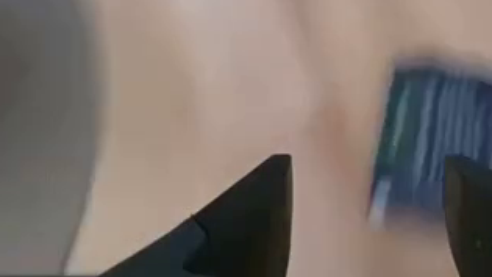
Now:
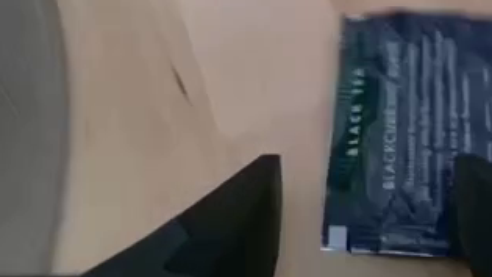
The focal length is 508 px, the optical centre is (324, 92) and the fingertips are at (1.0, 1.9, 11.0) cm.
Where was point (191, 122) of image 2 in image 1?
[203, 123]
